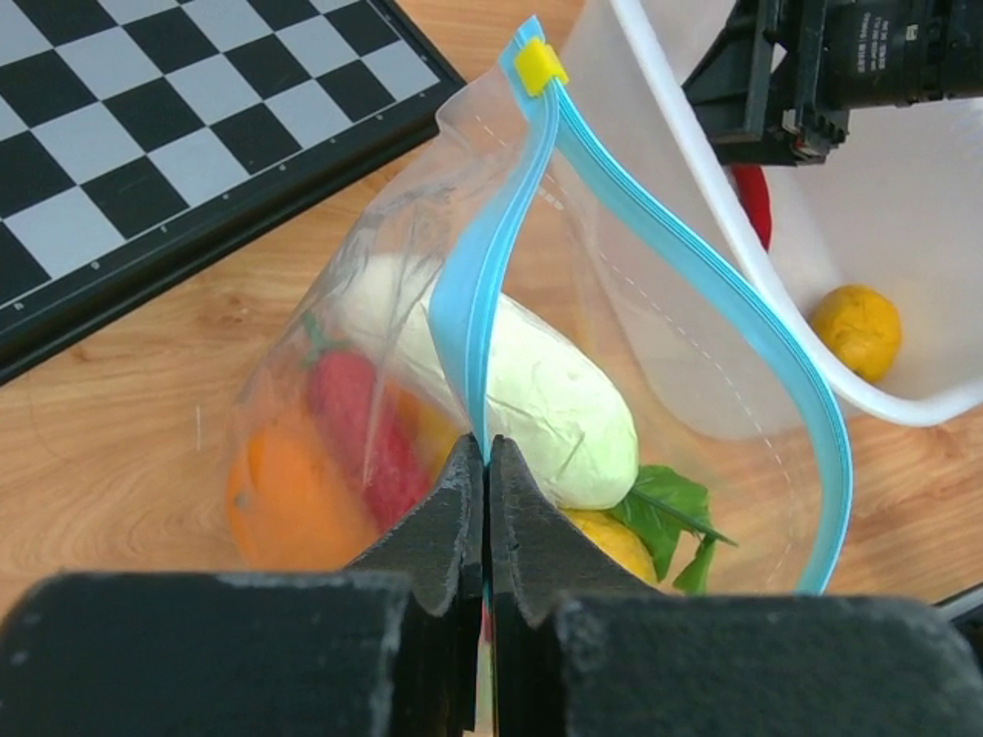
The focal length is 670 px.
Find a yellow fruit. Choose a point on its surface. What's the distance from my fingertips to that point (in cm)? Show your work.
Where the fingertips would meet: at (488, 452), depth ≈ 14.9 cm
Yellow fruit: at (854, 321), depth ≈ 47.7 cm
Forward = object depth − fingertip depth = 47.7 − 14.9 = 32.8 cm
Right of the fingertips ≈ 26.2 cm
Down from the fingertips ≈ -5.6 cm
Total distance = √(forward² + right² + down²) = √(32.8² + 26.2² + (-5.6)²) = 42.4 cm
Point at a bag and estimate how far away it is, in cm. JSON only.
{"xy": [466, 298], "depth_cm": 13.3}
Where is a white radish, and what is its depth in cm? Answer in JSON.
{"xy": [556, 406], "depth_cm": 21.1}
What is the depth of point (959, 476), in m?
0.54
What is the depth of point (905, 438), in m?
0.53
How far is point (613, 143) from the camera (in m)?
0.39
